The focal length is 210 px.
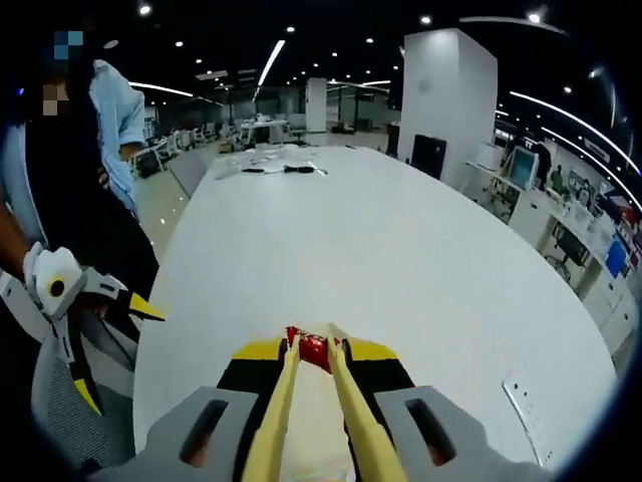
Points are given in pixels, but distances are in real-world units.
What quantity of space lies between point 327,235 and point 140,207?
3704 millimetres

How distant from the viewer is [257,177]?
89.4 cm

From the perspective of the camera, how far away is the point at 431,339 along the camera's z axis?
287 millimetres

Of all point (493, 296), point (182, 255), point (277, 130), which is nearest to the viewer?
point (493, 296)

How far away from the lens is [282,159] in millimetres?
1113

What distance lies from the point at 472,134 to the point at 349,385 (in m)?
2.996

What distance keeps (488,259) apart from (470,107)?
8.072 ft

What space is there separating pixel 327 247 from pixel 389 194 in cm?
42.3

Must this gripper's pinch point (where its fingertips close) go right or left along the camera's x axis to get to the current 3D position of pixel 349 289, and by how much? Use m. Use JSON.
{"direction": "right", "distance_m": 0.049}

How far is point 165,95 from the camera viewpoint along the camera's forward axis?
3.680m

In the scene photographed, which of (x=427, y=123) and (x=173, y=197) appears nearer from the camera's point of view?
(x=427, y=123)

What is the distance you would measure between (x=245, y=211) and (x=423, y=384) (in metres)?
0.624

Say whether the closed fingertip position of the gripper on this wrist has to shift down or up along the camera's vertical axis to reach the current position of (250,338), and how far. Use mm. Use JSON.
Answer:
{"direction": "down", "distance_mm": 87}

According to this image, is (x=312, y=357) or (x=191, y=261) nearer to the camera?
(x=312, y=357)

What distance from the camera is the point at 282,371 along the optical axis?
0.241 feet

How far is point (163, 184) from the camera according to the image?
345.9cm

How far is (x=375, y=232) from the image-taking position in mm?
537

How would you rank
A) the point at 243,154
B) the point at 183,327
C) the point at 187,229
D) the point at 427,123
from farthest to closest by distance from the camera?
1. the point at 427,123
2. the point at 243,154
3. the point at 187,229
4. the point at 183,327

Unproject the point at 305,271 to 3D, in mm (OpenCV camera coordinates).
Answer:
(-23, 50, 420)

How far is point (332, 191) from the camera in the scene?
0.756 m

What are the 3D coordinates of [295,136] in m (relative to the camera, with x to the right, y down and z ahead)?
(-0.567, -2.926, 5.079)

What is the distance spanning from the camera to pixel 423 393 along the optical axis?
2.07 inches

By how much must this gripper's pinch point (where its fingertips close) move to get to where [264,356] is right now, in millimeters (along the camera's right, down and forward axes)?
(-34, -8, -47)

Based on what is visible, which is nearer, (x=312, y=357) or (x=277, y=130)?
(x=312, y=357)

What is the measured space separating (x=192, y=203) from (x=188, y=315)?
530 mm

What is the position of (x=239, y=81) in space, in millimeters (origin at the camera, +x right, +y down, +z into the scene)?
(-2224, -4722, 4429)

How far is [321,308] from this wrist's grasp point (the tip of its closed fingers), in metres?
0.226
